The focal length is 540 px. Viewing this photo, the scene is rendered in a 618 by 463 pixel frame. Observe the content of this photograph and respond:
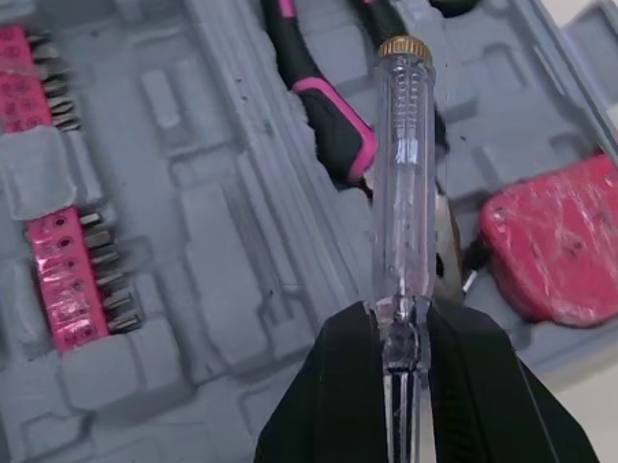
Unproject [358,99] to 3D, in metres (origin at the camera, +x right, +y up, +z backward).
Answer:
(0.020, 0.052, -0.214)

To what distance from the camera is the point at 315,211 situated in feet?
0.602

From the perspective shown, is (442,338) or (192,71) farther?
(192,71)

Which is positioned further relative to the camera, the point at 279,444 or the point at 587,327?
the point at 587,327

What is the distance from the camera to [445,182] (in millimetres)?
195

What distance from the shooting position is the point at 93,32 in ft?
0.731

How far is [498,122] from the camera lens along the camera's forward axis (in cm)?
21.1

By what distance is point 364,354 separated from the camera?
7.4 centimetres

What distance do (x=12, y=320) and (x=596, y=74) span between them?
0.225 metres

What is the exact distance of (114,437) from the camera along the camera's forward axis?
17.0cm

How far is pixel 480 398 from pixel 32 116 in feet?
0.602

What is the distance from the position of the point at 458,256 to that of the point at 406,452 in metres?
0.104

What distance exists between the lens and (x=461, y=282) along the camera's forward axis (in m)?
0.178

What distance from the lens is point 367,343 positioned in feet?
0.252

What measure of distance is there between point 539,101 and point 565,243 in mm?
68

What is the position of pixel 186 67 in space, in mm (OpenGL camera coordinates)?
(-45, 61, -210)

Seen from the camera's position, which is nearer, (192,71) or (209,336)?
(209,336)

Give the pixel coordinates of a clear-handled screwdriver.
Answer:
[405,168]
